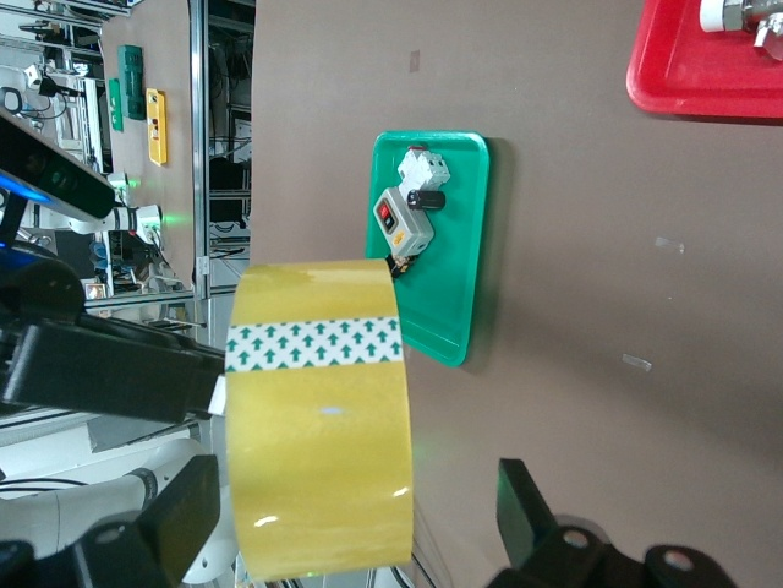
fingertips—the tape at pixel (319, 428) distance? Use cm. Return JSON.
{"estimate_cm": 4.0}
